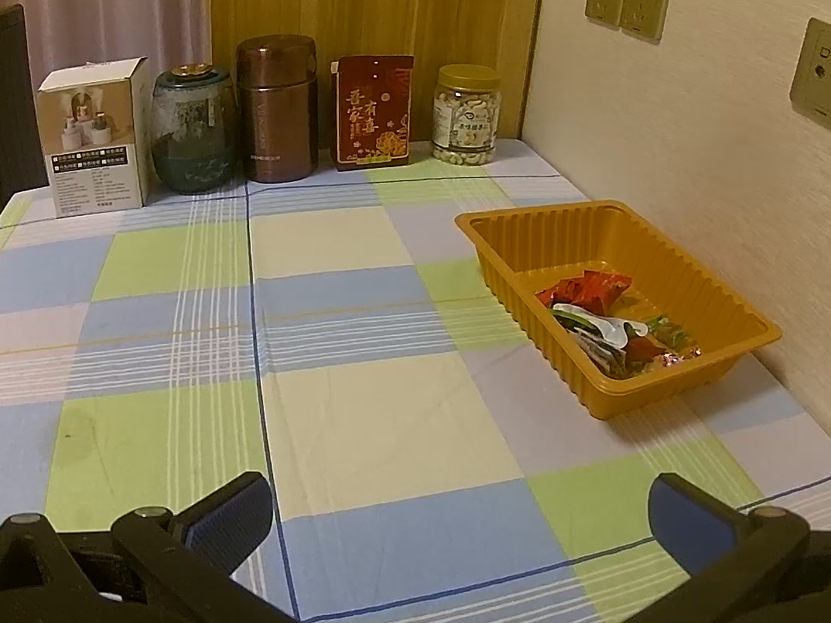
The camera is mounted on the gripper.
Input: Is the strip of image to the left of the white box at (91, 107) narrower than the strip to its right?
A: yes B: no
Output: A: yes
Input: Turn this picture upside down. Is the yellow-lidded jar then on the left or right of the brown canister?
A: left B: right
Output: A: left
Input: If the photo were rotated a quarter turn counterclockwise, would the white box at (91, 107) end up nearer the top or bottom?
A: bottom B: top
Output: A: bottom
Input: Scanning the image like a line of Arabic text, which would you come to first, the brown canister or the yellow-lidded jar?
A: the brown canister B: the yellow-lidded jar
Output: B: the yellow-lidded jar
